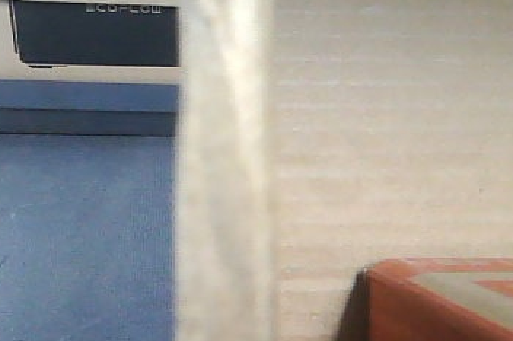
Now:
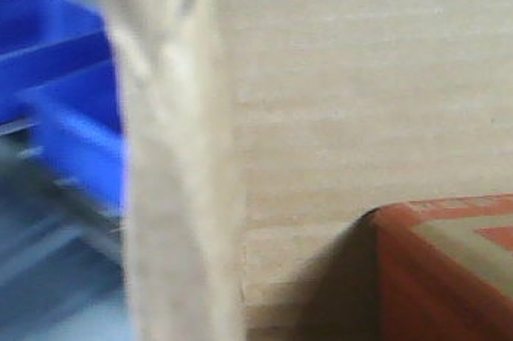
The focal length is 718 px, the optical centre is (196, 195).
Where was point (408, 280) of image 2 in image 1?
[409, 328]
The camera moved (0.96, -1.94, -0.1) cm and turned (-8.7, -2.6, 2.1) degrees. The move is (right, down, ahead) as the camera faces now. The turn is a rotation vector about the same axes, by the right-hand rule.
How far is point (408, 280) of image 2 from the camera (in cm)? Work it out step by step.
Match in image 1: (409, 328)
Lens distortion: small
Without the rotation = (409, 328) rotated by (8.7, 2.6, -2.1) degrees = (444, 210)
Shift in y = 210 − 280 = -70 px
Pixels from centre = 210 − 195 = 15 px
Depth = (focal length × move down − pixels from centre × move ahead) / shift = (718 × (-1.94) − 15 × (-0.1)) / (-70) = (-1392.92 − (-1.5)) / (-70) = -1391.42 / (-70) = 19.9 cm
